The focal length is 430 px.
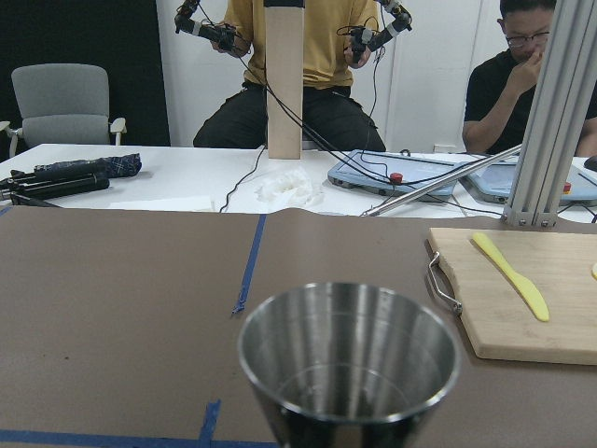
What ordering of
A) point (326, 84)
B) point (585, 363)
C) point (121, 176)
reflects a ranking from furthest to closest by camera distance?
point (326, 84)
point (121, 176)
point (585, 363)

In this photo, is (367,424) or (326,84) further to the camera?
(326,84)

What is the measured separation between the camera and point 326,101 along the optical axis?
1524mm

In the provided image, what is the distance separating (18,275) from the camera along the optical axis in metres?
0.510

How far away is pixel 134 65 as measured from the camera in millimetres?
2203

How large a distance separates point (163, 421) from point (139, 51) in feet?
7.300

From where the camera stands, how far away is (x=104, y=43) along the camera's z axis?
2.148m

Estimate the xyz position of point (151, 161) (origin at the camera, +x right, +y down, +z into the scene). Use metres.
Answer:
(-0.415, -0.184, 1.222)

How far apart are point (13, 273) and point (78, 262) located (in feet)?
0.233

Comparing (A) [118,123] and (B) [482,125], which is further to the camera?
(A) [118,123]

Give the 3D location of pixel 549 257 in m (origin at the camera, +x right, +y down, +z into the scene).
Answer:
(0.307, 0.038, 0.531)

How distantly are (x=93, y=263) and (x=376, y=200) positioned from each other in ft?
2.072

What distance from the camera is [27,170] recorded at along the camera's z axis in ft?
3.652

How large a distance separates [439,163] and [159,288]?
853 mm

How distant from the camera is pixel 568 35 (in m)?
0.522

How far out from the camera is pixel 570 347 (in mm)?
388

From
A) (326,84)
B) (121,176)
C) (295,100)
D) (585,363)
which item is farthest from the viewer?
(326,84)

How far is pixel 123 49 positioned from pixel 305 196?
1704mm

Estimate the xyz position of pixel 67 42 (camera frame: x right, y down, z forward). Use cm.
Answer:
(-114.5, -91.0, 213.7)

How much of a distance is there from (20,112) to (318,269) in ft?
7.231

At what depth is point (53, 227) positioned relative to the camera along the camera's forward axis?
0.623 metres

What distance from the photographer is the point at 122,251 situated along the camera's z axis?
0.564 meters

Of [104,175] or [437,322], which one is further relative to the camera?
[104,175]
